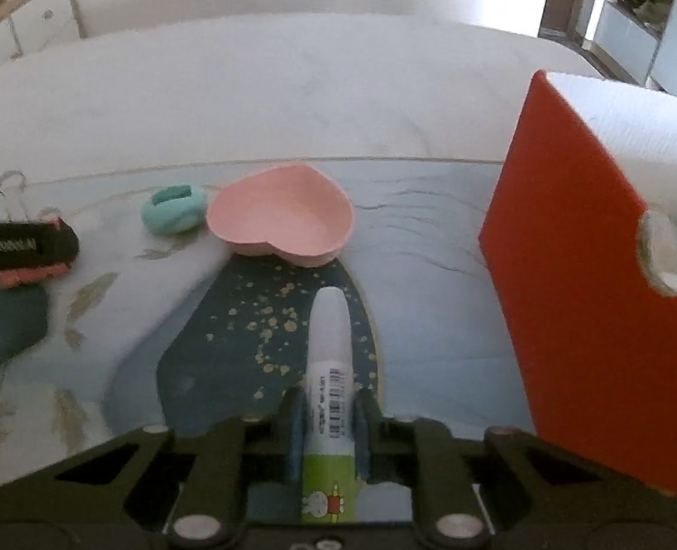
**Tell me the distance from the viewpoint to point (556, 102).**
14.1 centimeters

**What's the camera's distance to point (655, 148)?**
18.1 centimeters

**I want to know how far point (373, 283) is from the camera.**
20.9 centimeters

**Assess if point (269, 344) is at a larger distance from the camera than point (658, 287).**
Yes

